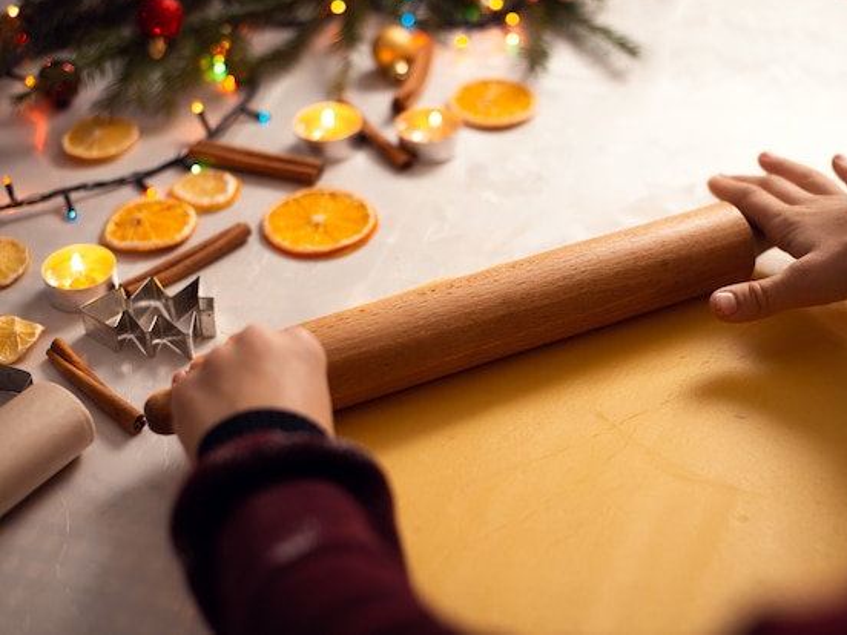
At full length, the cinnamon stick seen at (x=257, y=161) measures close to 7.8 cm.
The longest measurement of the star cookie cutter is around 6.5 cm.
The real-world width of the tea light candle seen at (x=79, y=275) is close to 4.0 cm.
